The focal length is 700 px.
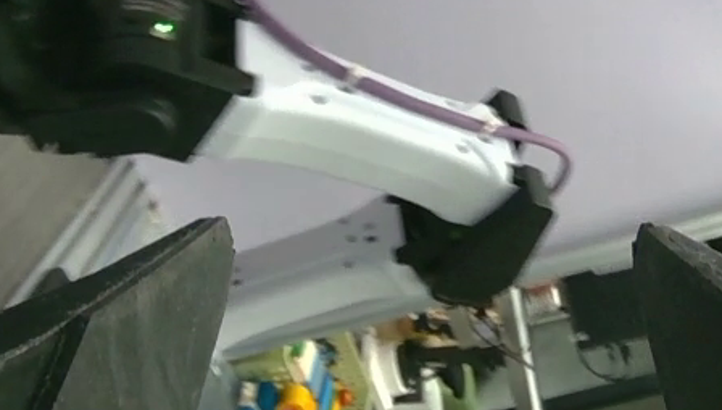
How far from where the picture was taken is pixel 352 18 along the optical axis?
72.9 cm

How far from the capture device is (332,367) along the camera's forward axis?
1097mm

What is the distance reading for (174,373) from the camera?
0.123 m

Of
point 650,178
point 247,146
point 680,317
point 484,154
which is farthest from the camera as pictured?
point 650,178

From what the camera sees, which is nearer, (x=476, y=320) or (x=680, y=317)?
(x=680, y=317)

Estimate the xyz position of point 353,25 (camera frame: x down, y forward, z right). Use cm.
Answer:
(-19.1, 73.2, -0.6)

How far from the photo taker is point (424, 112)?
1.285ft

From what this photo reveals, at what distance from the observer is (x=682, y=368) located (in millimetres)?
114

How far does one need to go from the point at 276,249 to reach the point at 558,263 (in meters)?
0.471

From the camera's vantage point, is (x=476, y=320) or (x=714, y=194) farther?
(x=476, y=320)

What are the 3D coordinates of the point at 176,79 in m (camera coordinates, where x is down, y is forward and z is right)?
(-0.054, 0.307, -0.078)

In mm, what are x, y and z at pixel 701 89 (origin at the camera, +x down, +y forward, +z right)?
(-130, 747, 389)

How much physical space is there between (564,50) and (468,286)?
37.1 centimetres

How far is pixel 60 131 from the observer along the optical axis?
31.2 cm

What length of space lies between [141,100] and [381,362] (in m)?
1.095

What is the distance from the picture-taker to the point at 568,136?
2.592 feet

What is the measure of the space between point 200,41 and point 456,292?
0.252m

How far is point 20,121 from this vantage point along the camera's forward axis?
12.45 inches

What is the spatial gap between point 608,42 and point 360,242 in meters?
0.407

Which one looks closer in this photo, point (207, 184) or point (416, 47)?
point (416, 47)

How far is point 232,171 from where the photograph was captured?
34.00 inches

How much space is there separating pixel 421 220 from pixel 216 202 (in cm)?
46.2

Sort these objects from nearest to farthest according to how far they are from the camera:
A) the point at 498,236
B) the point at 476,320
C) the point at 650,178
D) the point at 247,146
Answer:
1. the point at 247,146
2. the point at 498,236
3. the point at 650,178
4. the point at 476,320
